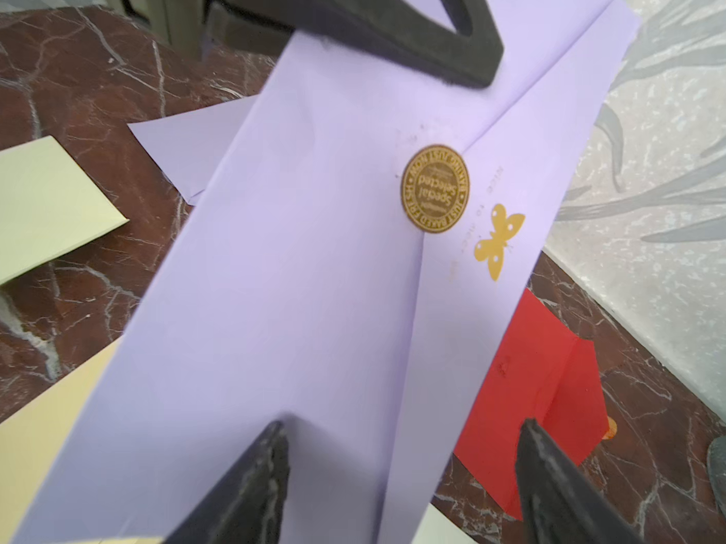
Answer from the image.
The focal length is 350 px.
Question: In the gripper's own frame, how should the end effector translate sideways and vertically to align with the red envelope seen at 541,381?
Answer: To line the gripper up with the red envelope seen at 541,381 in its own frame, it should move 15.5cm right and 22.1cm down.

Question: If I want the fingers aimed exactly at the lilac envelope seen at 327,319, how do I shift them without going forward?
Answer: Lining up the fingers on the lilac envelope seen at 327,319 means moving them 2.0cm left and 2.8cm up.

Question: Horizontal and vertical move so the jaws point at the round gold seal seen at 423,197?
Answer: For a straight-on approach to the round gold seal seen at 423,197, shift the end effector 0.6cm right and 5.0cm up.

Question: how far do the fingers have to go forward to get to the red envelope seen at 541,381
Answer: In the gripper's forward direction, the gap from the tips to the red envelope seen at 541,381 measures 21.9cm.

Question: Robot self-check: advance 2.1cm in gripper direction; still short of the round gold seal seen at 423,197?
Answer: Yes

